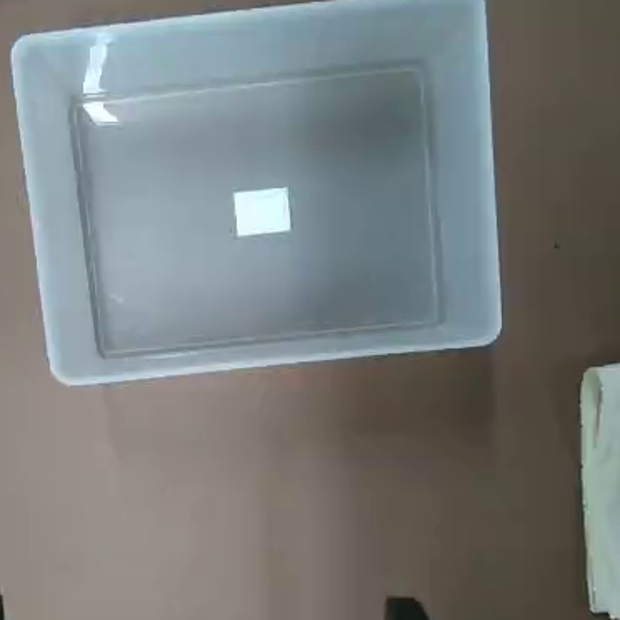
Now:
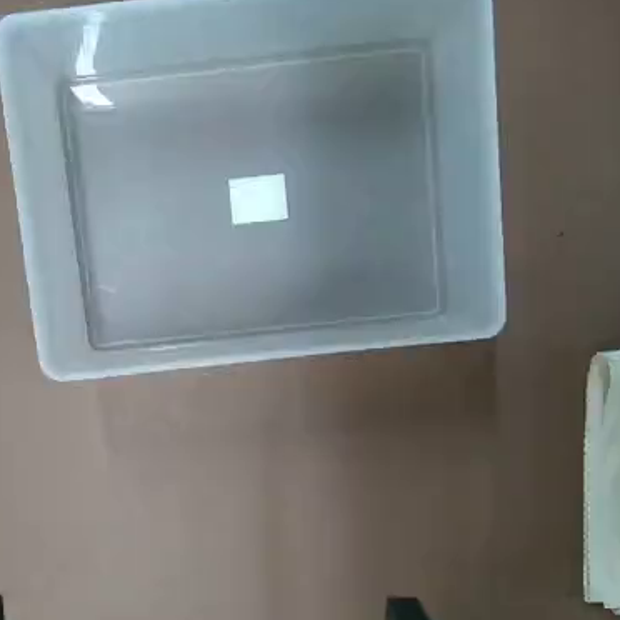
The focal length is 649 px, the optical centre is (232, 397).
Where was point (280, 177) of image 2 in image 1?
[284, 191]
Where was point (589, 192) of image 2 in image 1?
[583, 206]
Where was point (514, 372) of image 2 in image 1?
[512, 380]
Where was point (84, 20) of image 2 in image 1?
[93, 41]
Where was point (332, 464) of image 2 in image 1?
[334, 470]
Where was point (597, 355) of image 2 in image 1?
[589, 371]
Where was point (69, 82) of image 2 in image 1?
[78, 99]
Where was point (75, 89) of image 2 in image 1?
[85, 106]
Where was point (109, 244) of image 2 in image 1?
[117, 254]
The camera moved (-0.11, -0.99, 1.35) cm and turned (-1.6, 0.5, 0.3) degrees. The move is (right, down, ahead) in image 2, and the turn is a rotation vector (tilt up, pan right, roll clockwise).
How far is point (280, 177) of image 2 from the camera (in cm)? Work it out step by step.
In image 1: (284, 191)
Lens distortion: small
With the camera's turn undone = (284, 191) rotated by (1.6, -0.5, -0.3) degrees = (278, 171)
Shift in y = 171 - 177 = -6 px, too small to triangulate
Estimated depth ≈ 53.0 cm
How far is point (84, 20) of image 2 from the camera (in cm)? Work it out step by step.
In image 1: (93, 41)
Lens distortion: small
With the camera's turn undone = (93, 41) rotated by (1.6, -0.5, -0.3) degrees = (83, 17)
Shift in y = 17 - 20 = -3 px, too small to triangulate
Estimated depth ≈ 42.3 cm
